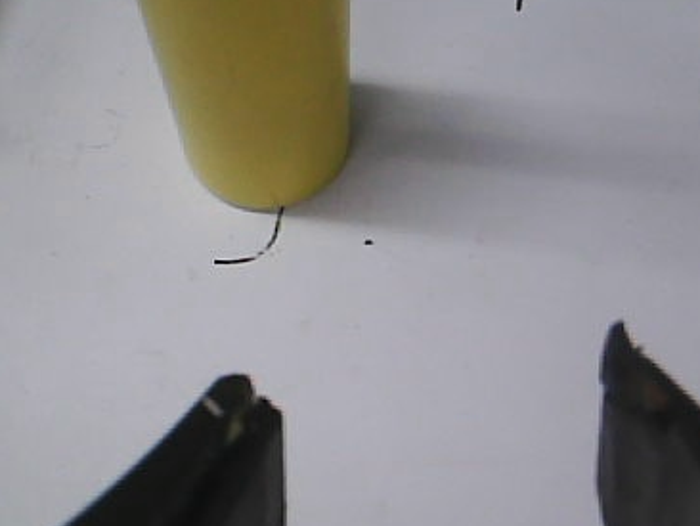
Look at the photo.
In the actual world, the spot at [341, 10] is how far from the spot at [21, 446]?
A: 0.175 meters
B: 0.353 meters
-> A
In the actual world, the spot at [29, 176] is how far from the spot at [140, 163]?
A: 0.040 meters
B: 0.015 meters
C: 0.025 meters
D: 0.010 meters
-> A
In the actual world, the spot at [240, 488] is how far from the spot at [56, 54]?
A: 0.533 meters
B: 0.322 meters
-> B
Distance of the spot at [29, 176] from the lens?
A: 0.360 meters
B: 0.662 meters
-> A
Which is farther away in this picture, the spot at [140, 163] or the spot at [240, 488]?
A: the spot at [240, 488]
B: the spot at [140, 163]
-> B
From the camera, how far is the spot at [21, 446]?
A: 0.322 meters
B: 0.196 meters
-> A
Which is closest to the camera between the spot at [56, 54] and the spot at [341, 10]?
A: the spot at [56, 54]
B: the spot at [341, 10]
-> B
